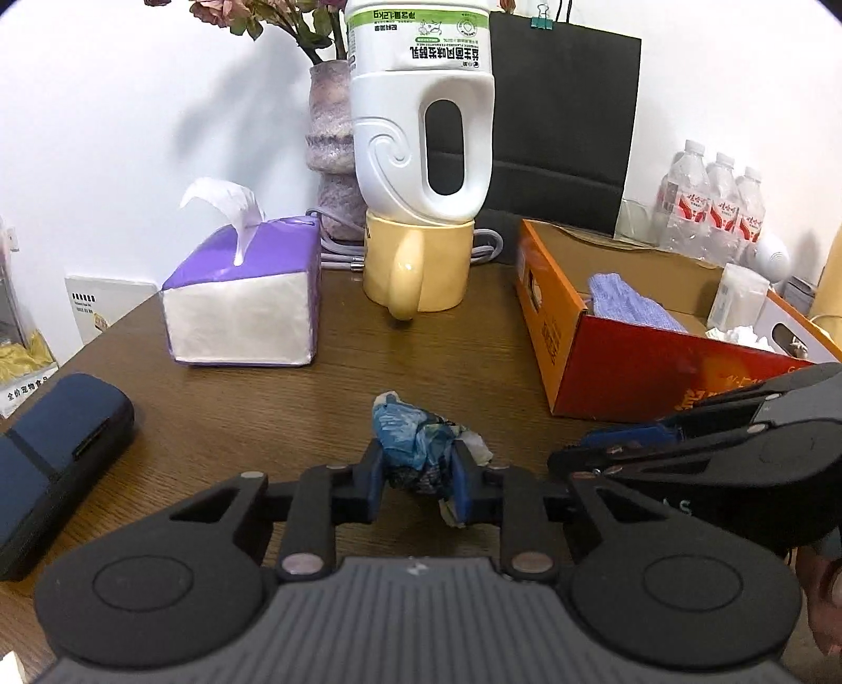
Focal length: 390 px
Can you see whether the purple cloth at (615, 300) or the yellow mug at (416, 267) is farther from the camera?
The purple cloth.
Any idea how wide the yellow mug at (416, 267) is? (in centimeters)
Approximately 8.9 cm.
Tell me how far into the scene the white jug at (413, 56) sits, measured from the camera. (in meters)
Approximately 0.221 m.
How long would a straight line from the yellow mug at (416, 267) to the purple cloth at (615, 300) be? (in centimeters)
Approximately 19.8 cm.
